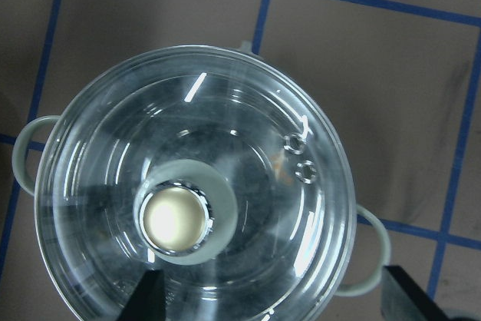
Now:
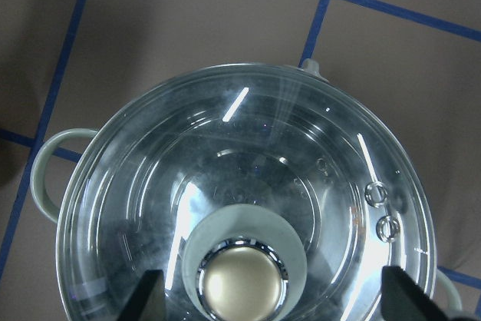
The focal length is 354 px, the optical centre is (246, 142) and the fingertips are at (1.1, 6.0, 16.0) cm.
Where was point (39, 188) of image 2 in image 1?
[19, 169]
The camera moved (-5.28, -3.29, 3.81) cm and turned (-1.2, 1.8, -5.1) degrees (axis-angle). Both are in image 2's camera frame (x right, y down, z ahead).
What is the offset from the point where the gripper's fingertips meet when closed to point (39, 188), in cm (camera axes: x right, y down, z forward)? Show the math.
Match in image 1: (19, 169)
Lens distortion: small
Without the rotation = (19, 169) rotated by (1.2, -1.8, 5.1) degrees = (2, 141)
Parallax in y = 141 - 188 = -47 px
Pixels from centre = 141 - 142 = -1 px
Depth = (focal length * move down - pixels from centre * move ahead) / parallax = (354 * (-3.29) - (-1) * 3.81) / (-47) = (-1164.66 - (-3.81)) / (-47) = -1160.85 / (-47) = 24.7 cm
Right of the camera = (x - centre x) * depth / focal length = (39 - 246) * 24.7 / 354 = -14.4 cm
Down from the camera = (y - centre y) * depth / focal length = (188 - 142) * 24.7 / 354 = 3.2 cm
From the fingertips = (right, down, depth) - fingertips = (-14.4, 3.2, 24.7) - (1.1, 6.0, 16.0) = (-15.5, -2.8, 8.7) cm
Would closing now pinch that exact spot? no
